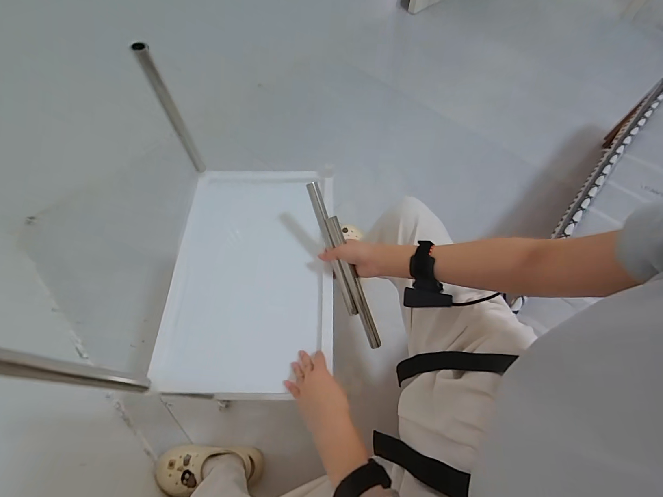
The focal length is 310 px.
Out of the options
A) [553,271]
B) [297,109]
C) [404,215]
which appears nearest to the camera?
[553,271]

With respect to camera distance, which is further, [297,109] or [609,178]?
[297,109]

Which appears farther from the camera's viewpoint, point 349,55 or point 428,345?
point 349,55

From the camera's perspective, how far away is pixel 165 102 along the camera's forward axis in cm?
52.6

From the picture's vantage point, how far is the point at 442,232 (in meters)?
0.661

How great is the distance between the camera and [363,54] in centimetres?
135.1

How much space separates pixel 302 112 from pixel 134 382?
1.104 m

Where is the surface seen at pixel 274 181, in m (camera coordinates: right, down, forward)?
(-0.127, -0.149, 0.678)

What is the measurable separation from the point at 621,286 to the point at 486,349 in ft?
0.563

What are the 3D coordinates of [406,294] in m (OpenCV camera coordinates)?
(0.117, 0.071, 0.479)

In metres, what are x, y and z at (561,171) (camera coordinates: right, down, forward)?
(1.147, -0.382, 1.527)

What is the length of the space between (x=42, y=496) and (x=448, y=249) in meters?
0.950

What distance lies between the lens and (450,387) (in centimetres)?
40.3

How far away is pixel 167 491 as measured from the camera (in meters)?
0.748

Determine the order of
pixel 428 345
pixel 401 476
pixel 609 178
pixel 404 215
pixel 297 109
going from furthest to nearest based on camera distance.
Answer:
pixel 297 109
pixel 609 178
pixel 404 215
pixel 428 345
pixel 401 476

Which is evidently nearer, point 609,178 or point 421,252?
point 421,252

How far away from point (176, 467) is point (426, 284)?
30.05 inches

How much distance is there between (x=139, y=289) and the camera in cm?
101.3

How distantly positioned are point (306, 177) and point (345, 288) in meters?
0.271

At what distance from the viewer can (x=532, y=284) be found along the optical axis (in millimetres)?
365

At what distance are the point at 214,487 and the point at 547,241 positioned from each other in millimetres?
702

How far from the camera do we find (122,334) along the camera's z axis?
3.189ft

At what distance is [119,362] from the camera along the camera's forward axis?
3.075 feet
